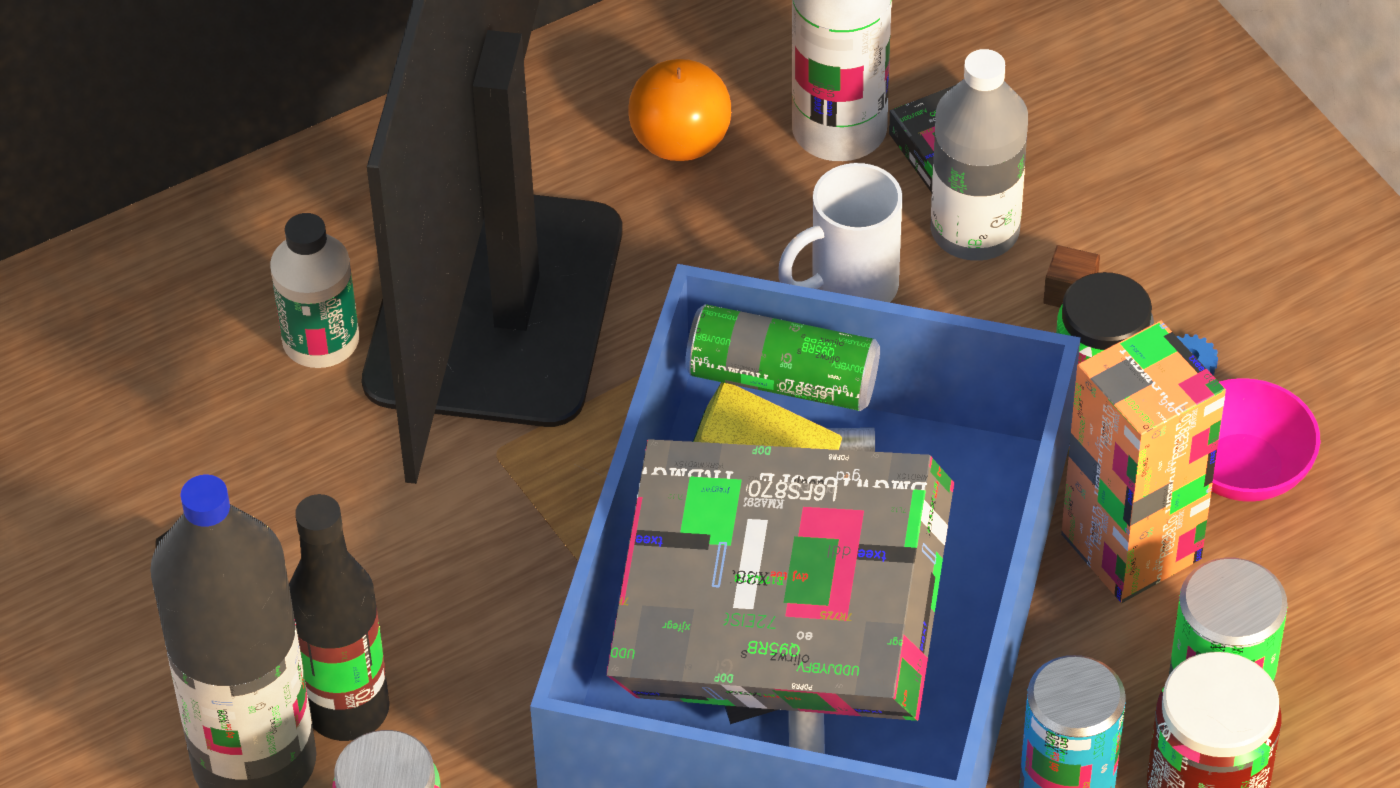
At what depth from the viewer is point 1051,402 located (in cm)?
283.5

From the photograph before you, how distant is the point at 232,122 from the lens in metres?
3.121

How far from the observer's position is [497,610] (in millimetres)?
2879

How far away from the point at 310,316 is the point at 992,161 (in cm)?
52.3

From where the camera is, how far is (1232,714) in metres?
2.677

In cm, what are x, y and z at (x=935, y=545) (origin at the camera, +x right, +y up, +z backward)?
(16.1, -10.3, -271.6)

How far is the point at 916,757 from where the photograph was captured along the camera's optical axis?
2.790m

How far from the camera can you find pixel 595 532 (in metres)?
2.770

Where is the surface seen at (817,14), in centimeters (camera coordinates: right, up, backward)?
(8.9, 28.7, -301.7)

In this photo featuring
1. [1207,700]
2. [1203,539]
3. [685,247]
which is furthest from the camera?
[685,247]

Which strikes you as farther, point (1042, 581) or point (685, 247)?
point (685, 247)

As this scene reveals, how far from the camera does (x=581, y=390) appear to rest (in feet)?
9.805

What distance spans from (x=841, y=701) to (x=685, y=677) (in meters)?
0.108

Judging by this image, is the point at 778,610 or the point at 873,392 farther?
the point at 873,392

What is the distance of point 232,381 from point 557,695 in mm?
445

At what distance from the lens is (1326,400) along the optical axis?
117.55 inches

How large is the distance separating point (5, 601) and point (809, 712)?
594mm
